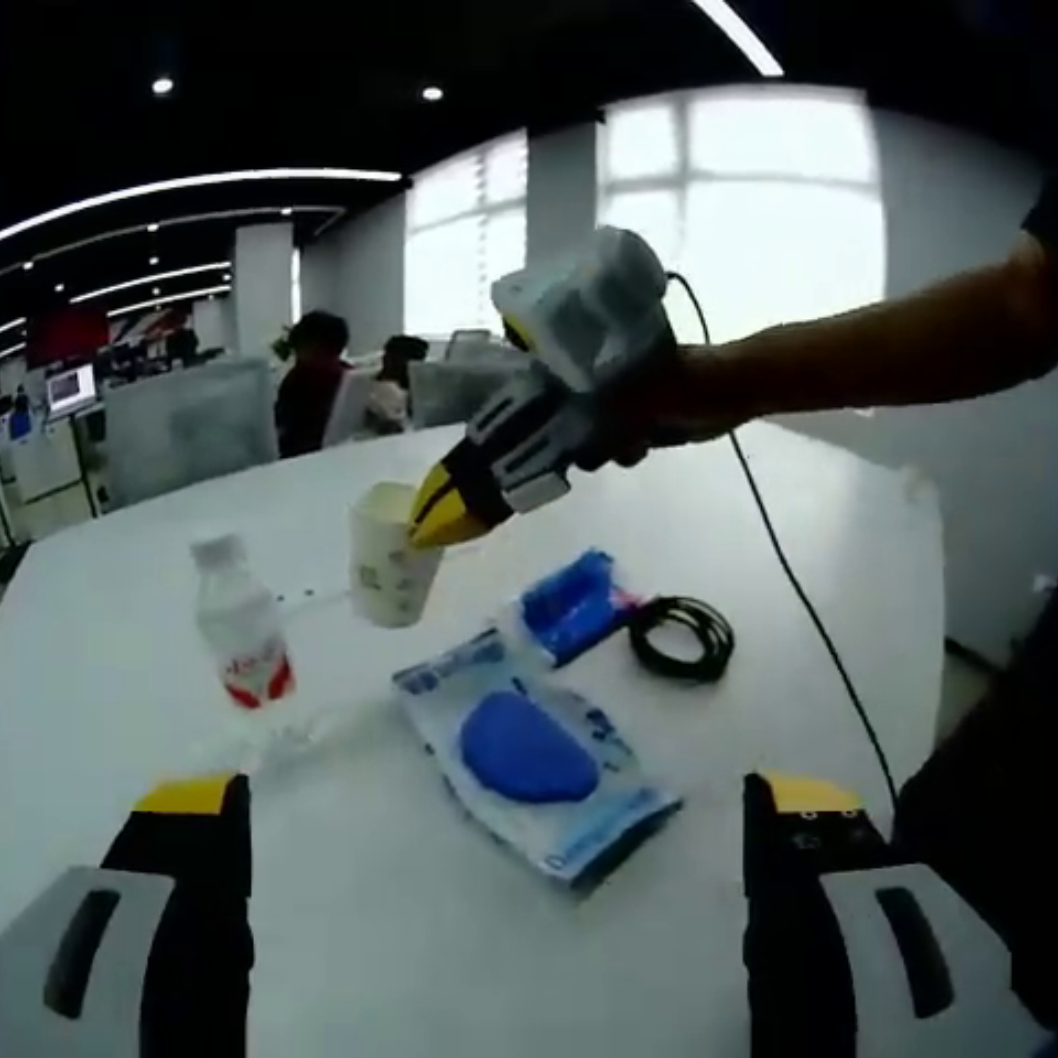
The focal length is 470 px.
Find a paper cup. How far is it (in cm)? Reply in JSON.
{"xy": [391, 574], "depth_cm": 29.3}
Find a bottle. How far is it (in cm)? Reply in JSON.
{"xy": [239, 616], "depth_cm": 23.5}
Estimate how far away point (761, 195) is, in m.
1.605
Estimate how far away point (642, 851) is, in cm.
24.4
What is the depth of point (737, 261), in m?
1.915
